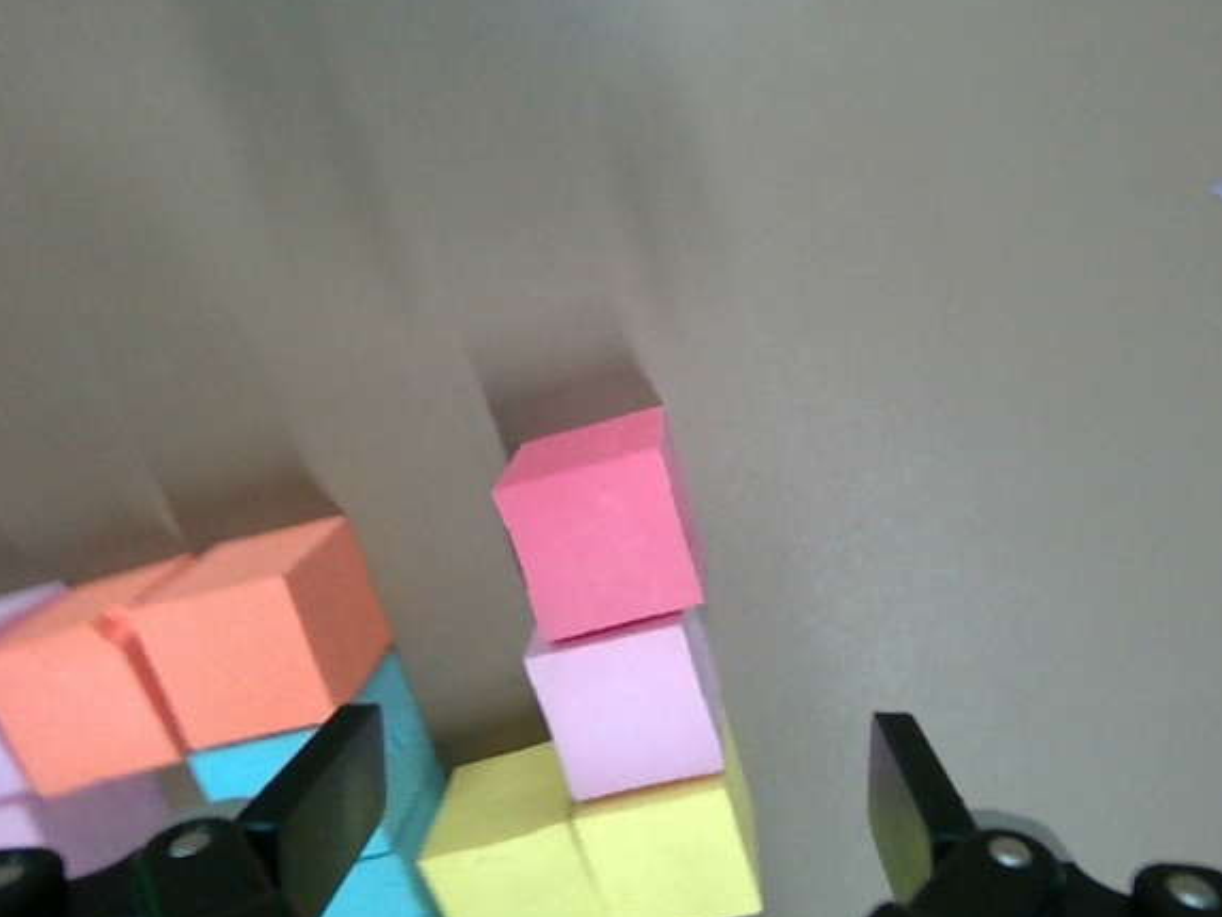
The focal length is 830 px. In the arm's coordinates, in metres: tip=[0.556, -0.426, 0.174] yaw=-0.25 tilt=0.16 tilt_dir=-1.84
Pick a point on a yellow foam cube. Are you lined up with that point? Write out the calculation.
Yellow foam cube: at (500, 860)
Going straight down, the gripper lands at: (650, 538)
Gap right in the image ≈ -0.062 m
Gap up in the image ≈ -0.132 m
Image right, in the arm's axes = (cos(yaw), sin(yaw)) = (cos(-0.25), sin(-0.25)) = (0.969, -0.247)
Image up, in the arm's axes = (-sin(yaw), cos(yaw)) = (0.247, 0.969)
Move = gap right · image right + gap up · image up = -0.062 · (0.969, -0.247) + (-0.132) · (0.247, 0.969) = (-0.093, -0.113) m
Goal = tip + move = (0.556, -0.426) + (-0.093, -0.113) = (0.463, -0.539) m
Distance to move = √((-0.093)² + (-0.113)²) = 0.146 m
Lined up (within 0.02 m)? 0.146 ≥ 0.02, so no
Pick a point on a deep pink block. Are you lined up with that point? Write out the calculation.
Deep pink block: at (596, 508)
Going straight down, the gripper lands at: (650, 538)
Gap right in the image ≈ -0.017 m
Gap up in the image ≈ 0.011 m
Image right, in the arm's axes = (cos(yaw), sin(yaw)) = (cos(-0.25), sin(-0.25)) = (0.969, -0.247)
Image up, in the arm's axes = (-sin(yaw), cos(yaw)) = (0.247, 0.969)
Move = gap right · image right + gap up · image up = -0.017 · (0.969, -0.247) + 0.011 · (0.247, 0.969) = (-0.014, 0.015) m
Goal = tip + move = (0.556, -0.426) + (-0.014, 0.015) = (0.542, -0.411) m
Distance to move = √((-0.014)² + 0.015²) = 0.021 m
Lined up (within 0.02 m)? 0.021 ≥ 0.02, so no
